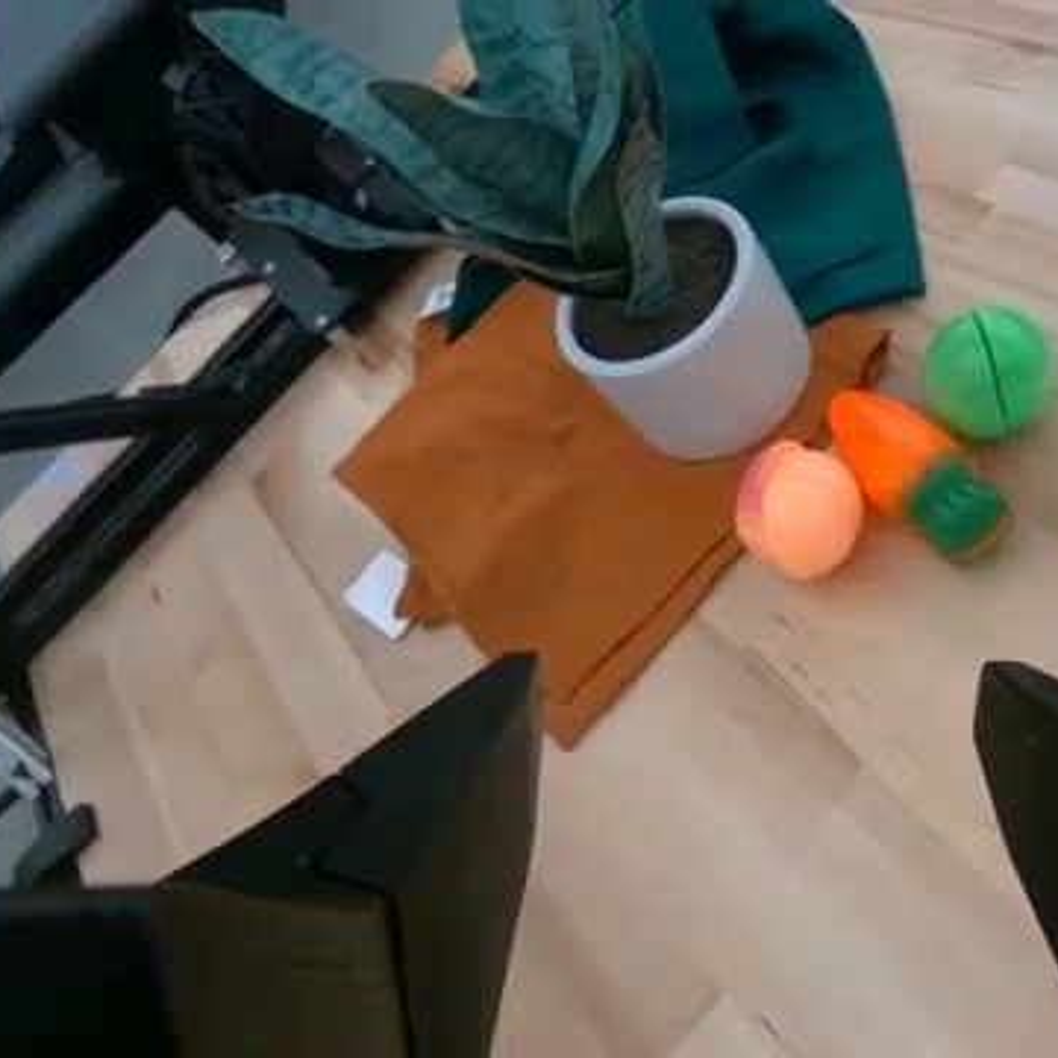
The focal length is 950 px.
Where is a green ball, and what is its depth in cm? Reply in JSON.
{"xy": [988, 368], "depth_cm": 35.3}
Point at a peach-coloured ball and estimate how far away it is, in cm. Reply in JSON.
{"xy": [797, 506], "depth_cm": 36.3}
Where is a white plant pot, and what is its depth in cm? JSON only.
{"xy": [683, 330], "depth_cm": 39.6}
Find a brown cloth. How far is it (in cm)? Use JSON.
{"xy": [551, 515], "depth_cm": 46.5}
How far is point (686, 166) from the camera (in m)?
0.53
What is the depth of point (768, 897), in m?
0.34
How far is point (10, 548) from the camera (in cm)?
70.5
